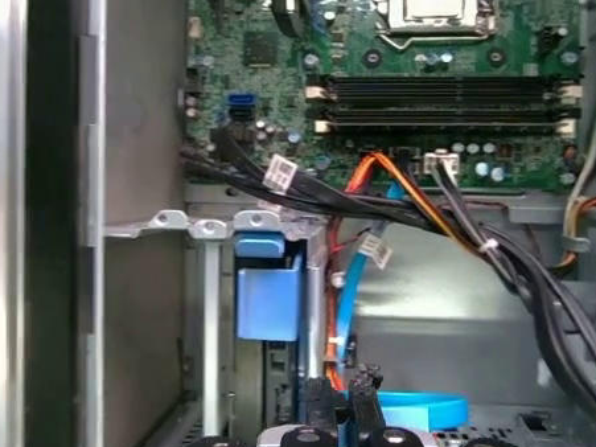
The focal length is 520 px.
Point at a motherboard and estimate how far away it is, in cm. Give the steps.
Location: (390, 11)
Endpoints: (188, 31), (578, 31)
Apparent size = 578 − 188 = 390 px
True size ≈ 24.3 cm
Distance = focal length × true size ÷ apparent size = 520 × 24.3 ÷ 390 = 32.4 cm
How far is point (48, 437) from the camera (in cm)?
18.4
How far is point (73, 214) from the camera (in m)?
0.183
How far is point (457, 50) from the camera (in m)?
0.322
